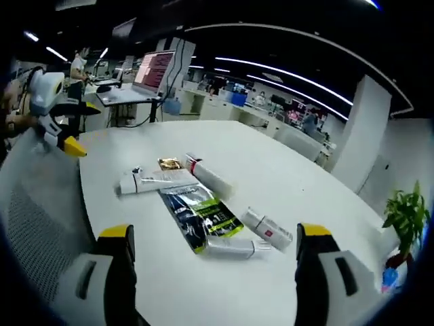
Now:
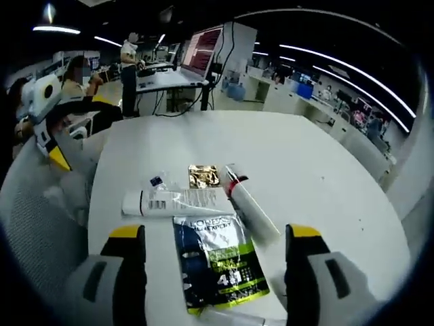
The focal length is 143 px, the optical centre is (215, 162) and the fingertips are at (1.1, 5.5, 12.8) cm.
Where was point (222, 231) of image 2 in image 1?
[194, 194]
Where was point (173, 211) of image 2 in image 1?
[158, 185]
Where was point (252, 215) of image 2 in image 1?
[212, 181]
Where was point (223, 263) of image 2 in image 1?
[203, 211]
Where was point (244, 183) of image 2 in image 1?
[201, 162]
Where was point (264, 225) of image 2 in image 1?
[222, 186]
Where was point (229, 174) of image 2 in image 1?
[189, 160]
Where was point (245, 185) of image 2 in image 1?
[202, 163]
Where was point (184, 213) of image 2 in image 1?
[166, 186]
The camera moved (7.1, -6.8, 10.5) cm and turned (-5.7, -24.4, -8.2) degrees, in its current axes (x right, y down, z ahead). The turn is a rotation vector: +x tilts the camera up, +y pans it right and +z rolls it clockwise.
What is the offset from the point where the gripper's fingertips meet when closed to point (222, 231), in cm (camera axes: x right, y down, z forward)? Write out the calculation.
In image 1: (194, 194)
Lens distortion: too large to triangulate
Depth by eye ≈ 20.7 cm
Right of the camera ≈ 1.1 cm
Down from the camera ≈ 10.9 cm
Offset = (right, down, depth) − fingertips = (1.1, 10.9, 20.7) − (1.1, 5.5, 12.8) = (0.0, 5.4, 7.9) cm
Between the fingers? no
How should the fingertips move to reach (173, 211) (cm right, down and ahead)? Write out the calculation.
In image 1: (158, 185)
Lens distortion: small
Corrected for the turn = (158, 185) rotated by (5.7, 24.4, 8.2) degrees = (220, 166)
Parallax in x = 220 − 173 = 47 px
Pixels from centre = 220 − 215 = 5 px
Depth = (focal length × move right − pixels from centre × move ahead) / parallax = (143 × 7.1 − 5 × 10.5) / 47 = (1015.3 − 52.5) / 47 = 962.8 / 47 = 20.5 cm
Right of the camera ≈ -6.5 cm
Down from the camera ≈ 7.6 cm
Offset = (right, down, depth) − fingertips = (-6.5, 7.6, 20.5) − (1.1, 5.5, 12.8) = (-7.6, 2.1, 7.7) cm
Between the fingers? no
